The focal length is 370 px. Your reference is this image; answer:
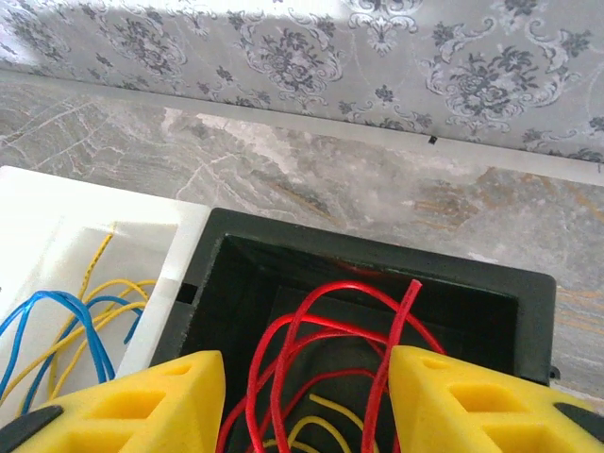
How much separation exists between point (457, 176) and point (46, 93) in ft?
1.14

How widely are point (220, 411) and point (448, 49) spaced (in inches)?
7.42

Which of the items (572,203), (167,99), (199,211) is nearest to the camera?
(199,211)

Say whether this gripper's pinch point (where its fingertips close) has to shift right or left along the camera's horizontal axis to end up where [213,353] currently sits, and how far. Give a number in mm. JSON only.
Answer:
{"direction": "left", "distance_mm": 22}

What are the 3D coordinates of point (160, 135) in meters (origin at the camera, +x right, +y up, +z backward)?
(-0.106, 0.068, -0.274)

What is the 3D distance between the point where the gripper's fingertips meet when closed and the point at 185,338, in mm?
54

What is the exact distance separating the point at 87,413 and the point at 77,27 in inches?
11.94

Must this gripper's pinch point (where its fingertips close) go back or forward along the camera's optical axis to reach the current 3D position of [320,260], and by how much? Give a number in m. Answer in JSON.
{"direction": "forward", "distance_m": 0.041}

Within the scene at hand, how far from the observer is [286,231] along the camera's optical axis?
5.28 inches

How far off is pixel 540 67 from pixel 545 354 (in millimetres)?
141

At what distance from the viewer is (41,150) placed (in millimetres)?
296

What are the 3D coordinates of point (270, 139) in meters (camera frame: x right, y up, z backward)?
(-0.022, 0.060, -0.252)

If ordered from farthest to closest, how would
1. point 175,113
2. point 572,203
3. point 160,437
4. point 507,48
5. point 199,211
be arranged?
point 175,113, point 572,203, point 507,48, point 199,211, point 160,437

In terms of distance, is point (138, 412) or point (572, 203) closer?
point (138, 412)

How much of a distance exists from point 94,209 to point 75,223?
0.151ft

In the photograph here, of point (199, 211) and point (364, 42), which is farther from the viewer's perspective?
point (364, 42)

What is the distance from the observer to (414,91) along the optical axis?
217 millimetres

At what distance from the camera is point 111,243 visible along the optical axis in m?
0.22

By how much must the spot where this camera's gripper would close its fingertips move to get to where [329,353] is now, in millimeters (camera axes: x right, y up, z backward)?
(12, -28, -91)

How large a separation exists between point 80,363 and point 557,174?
0.29 m

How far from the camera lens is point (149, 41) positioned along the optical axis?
0.26m

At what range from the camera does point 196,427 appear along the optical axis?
72mm

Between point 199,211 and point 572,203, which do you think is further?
point 572,203

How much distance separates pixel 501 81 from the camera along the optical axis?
0.622 ft

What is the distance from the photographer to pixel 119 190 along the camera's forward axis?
0.16 meters

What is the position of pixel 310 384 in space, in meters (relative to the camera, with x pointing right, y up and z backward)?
(0.004, -0.076, -0.178)

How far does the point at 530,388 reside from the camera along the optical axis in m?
0.07
